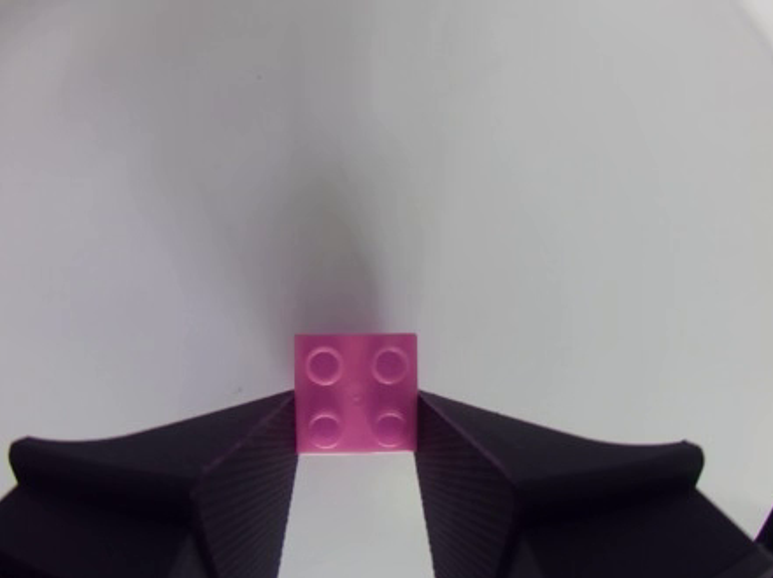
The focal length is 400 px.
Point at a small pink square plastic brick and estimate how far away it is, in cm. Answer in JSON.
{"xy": [353, 368], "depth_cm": 9.8}
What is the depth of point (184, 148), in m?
0.130
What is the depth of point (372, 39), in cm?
14.0
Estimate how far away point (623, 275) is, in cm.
14.1
